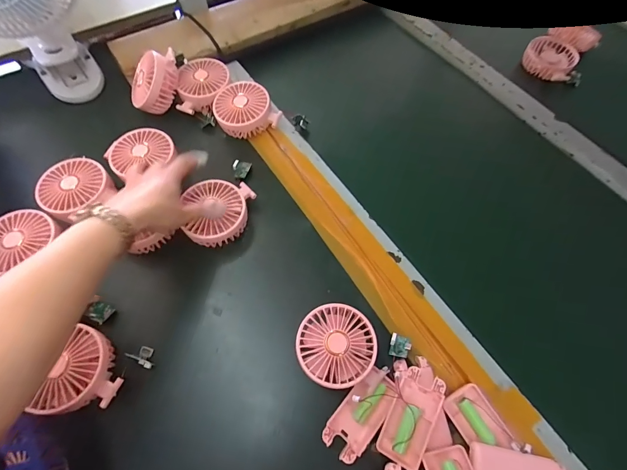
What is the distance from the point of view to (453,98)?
72.1 centimetres

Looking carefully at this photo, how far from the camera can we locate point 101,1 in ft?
2.178

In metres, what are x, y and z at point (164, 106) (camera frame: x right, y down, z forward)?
(-0.236, -0.203, 0.533)

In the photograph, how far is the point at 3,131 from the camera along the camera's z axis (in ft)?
1.776

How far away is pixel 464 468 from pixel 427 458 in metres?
0.036

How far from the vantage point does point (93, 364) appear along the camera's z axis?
35.7 centimetres

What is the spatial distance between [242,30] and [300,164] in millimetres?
292

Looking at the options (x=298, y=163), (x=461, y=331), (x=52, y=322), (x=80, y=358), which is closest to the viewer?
(x=52, y=322)

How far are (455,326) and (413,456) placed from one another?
15.2 cm

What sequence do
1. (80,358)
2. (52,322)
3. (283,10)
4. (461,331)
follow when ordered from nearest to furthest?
(52,322) < (80,358) < (461,331) < (283,10)

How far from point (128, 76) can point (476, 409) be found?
2.259 feet

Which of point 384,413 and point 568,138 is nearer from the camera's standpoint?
point 384,413

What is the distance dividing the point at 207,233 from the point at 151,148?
162mm

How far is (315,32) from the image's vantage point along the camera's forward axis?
0.772 m

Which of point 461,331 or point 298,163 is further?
point 298,163

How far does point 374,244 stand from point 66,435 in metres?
0.419

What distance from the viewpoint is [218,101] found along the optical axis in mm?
523

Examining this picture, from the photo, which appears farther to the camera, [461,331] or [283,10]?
[283,10]

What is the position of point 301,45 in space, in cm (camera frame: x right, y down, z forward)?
(-2.8, -44.5, 79.0)

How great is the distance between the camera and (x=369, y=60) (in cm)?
78.6

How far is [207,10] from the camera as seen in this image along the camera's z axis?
604 millimetres

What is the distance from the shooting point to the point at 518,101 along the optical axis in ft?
1.926

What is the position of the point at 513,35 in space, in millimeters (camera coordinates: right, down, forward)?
(601, -601, 1013)
